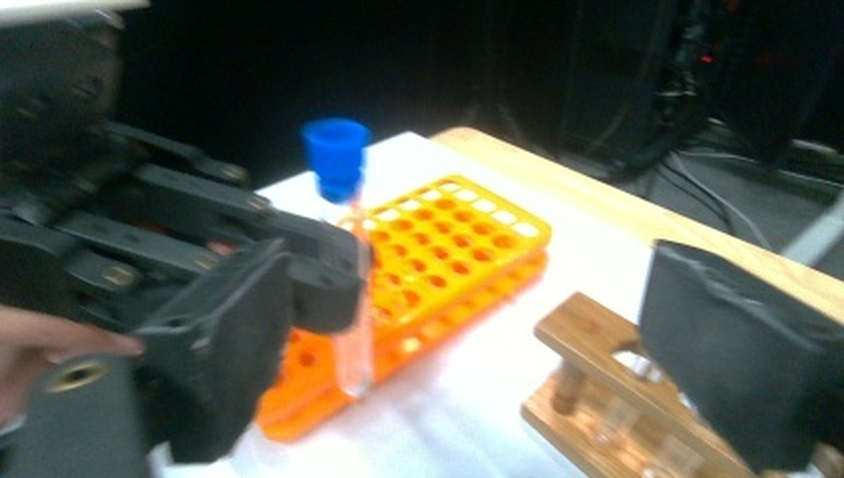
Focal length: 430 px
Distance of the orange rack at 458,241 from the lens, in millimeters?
331mm
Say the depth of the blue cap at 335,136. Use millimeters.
113mm
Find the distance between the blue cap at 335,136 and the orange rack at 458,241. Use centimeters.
23cm
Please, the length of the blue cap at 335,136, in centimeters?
2cm
